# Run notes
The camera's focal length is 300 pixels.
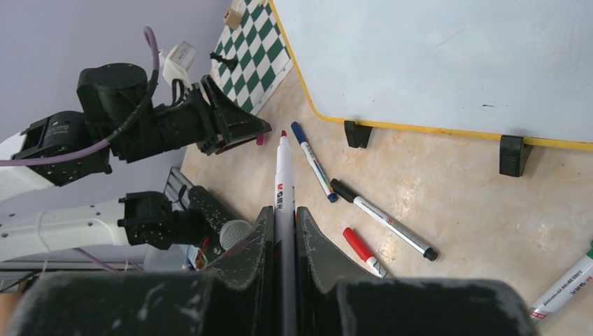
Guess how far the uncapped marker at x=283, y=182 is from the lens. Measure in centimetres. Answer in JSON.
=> {"value_cm": 14.4}
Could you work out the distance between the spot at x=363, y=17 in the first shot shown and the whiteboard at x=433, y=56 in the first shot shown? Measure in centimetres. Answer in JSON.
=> {"value_cm": 6.6}
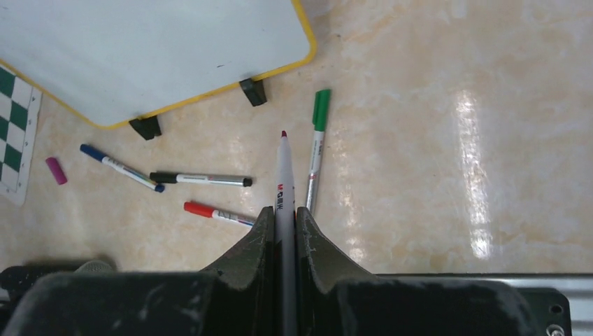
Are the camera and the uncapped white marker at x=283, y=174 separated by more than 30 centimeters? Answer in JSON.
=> {"value": false}
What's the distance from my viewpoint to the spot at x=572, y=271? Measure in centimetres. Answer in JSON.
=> {"value_cm": 26.6}
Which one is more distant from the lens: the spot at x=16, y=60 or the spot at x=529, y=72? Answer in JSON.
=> {"value": "spot at x=16, y=60"}
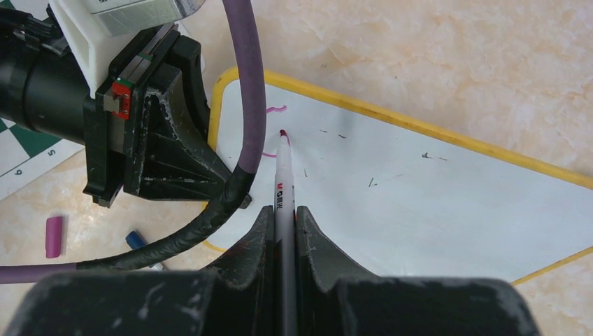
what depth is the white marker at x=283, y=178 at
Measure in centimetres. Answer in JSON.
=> {"value_cm": 15.5}
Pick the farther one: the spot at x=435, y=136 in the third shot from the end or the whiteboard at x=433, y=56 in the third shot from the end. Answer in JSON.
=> {"value": "spot at x=435, y=136 in the third shot from the end"}
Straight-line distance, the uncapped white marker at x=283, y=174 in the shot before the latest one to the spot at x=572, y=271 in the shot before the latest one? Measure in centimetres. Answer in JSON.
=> {"value_cm": 29.1}
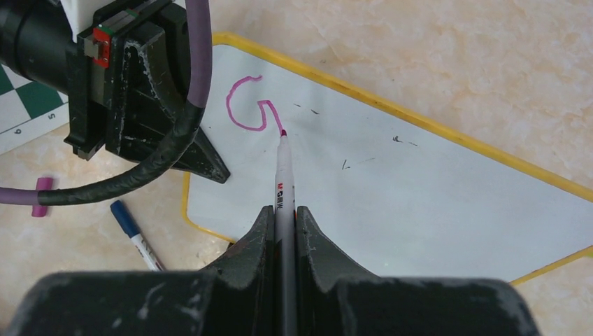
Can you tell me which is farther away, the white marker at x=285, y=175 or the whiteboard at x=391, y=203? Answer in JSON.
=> {"value": "whiteboard"}
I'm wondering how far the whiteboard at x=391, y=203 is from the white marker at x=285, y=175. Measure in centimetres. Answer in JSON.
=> {"value_cm": 10.9}
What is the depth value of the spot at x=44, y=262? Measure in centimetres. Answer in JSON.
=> {"value_cm": 31.7}
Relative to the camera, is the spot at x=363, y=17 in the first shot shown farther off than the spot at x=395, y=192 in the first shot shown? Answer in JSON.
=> {"value": false}
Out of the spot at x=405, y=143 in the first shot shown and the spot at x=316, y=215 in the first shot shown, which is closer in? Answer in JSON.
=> {"value": "spot at x=405, y=143 in the first shot shown"}
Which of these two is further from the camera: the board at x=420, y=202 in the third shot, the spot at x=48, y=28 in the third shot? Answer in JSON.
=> {"value": "board at x=420, y=202 in the third shot"}
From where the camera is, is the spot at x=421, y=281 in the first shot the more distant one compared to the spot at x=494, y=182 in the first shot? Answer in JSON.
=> {"value": false}
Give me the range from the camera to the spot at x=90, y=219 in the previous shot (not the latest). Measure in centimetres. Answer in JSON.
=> {"value_cm": 31.4}
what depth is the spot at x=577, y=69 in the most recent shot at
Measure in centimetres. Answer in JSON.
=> {"value_cm": 38.5}
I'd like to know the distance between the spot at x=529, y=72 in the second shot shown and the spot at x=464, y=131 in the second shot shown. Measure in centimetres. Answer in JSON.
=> {"value_cm": 6.7}
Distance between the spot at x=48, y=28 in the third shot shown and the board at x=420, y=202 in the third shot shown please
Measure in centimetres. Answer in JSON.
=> {"value_cm": 24.7}
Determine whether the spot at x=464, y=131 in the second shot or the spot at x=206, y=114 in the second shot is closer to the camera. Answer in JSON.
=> {"value": "spot at x=464, y=131 in the second shot"}
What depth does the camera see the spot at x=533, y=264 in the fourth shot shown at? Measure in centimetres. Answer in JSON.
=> {"value_cm": 24.2}
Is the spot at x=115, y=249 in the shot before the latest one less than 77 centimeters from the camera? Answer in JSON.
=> {"value": true}
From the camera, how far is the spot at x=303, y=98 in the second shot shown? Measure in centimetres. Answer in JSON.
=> {"value_cm": 31.5}
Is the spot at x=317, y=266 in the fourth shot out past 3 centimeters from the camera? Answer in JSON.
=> {"value": true}
